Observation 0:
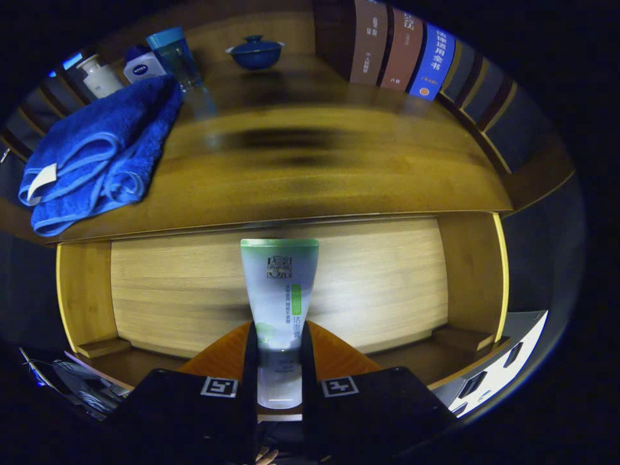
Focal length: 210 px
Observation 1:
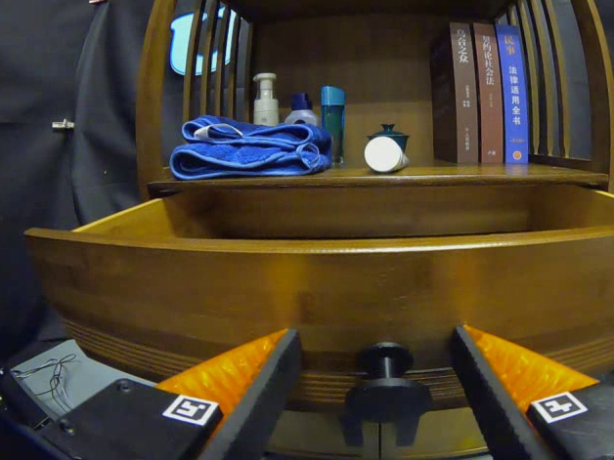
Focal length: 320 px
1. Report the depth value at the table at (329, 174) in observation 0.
137mm.
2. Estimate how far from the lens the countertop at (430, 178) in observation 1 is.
278mm.
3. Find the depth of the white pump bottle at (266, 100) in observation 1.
505mm.
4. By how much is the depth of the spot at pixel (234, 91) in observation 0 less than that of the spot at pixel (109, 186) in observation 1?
936mm.
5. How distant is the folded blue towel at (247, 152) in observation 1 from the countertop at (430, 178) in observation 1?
194mm.
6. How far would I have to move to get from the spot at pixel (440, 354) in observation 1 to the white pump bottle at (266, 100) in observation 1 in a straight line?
508mm.
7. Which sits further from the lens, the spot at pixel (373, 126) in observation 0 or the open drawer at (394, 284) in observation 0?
The open drawer at (394, 284) in observation 0.
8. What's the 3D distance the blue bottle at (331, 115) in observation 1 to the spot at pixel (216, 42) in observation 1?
277mm.
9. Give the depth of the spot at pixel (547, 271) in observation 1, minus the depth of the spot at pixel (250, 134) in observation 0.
-28mm.
